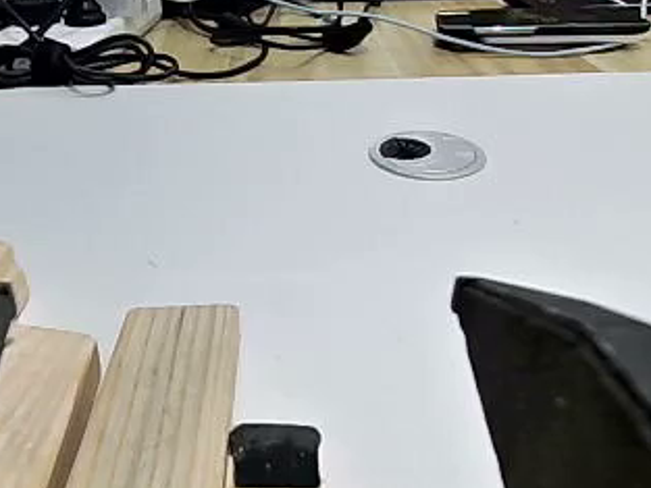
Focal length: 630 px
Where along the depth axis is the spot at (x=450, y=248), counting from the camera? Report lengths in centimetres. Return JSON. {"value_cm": 26.9}
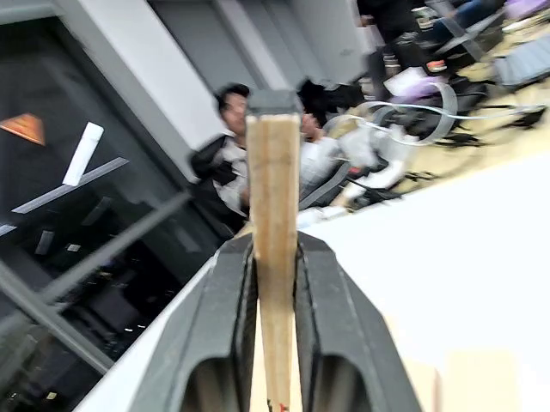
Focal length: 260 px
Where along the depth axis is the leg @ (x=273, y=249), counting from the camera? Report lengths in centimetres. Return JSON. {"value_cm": 7.9}
